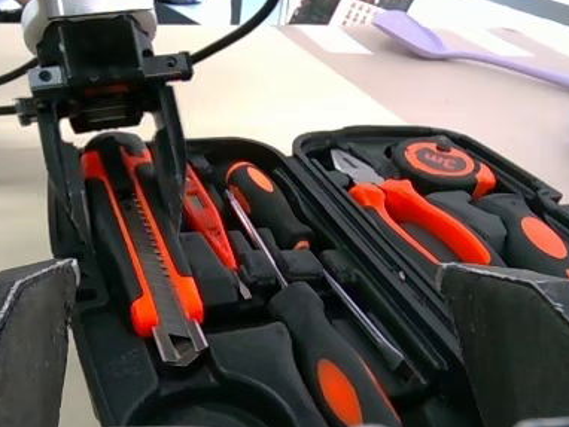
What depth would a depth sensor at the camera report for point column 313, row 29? 76.7 cm
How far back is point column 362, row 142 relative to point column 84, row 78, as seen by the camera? 16.1 cm
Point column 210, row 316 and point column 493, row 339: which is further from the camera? point column 210, row 316
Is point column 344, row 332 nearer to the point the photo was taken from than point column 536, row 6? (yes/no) yes
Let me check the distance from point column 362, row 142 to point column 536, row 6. 73.3 cm
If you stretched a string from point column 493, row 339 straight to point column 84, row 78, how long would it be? 21.4 cm
